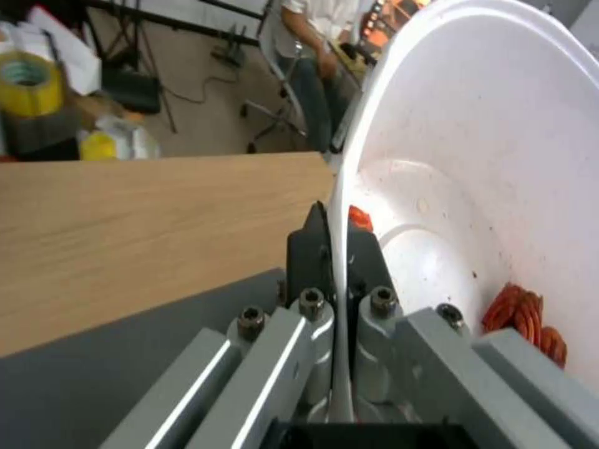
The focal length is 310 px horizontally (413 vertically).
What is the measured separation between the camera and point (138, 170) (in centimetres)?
60.3

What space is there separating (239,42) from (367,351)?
3.28m

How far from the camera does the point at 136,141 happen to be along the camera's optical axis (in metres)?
1.52

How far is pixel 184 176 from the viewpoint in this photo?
64.7 centimetres

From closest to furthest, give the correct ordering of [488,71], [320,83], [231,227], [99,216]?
[488,71], [99,216], [231,227], [320,83]

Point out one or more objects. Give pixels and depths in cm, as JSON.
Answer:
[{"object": "shells", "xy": [527, 318], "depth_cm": 20.3}]

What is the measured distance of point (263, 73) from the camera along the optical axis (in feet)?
9.85

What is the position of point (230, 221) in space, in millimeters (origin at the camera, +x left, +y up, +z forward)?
(145, 6, 638)

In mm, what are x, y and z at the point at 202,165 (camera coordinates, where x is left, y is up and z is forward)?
(218, 100, 679)

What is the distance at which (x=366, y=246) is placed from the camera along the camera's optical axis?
4.74 inches

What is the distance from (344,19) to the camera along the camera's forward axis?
198.5 centimetres

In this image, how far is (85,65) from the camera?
1.50 m

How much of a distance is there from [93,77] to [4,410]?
157.2 cm

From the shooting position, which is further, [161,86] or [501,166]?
[161,86]

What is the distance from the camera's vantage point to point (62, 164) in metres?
0.54

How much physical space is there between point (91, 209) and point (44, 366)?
20.9cm

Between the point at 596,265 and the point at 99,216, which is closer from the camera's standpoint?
the point at 596,265

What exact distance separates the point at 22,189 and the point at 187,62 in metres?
2.29
